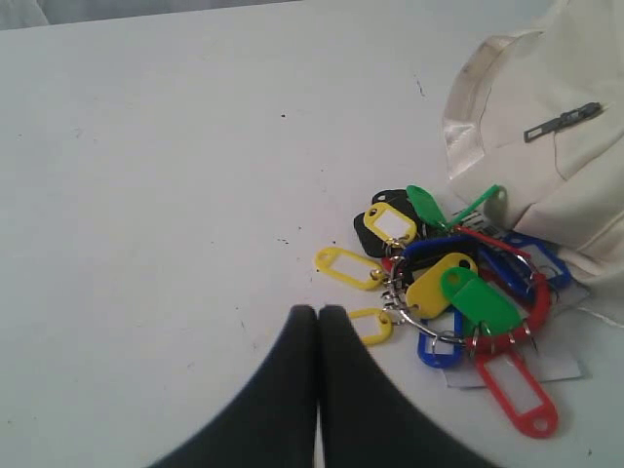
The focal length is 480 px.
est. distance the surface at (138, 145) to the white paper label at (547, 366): 35.5 centimetres
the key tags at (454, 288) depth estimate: 26.3 centimetres
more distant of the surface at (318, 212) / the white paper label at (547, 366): The surface at (318, 212)
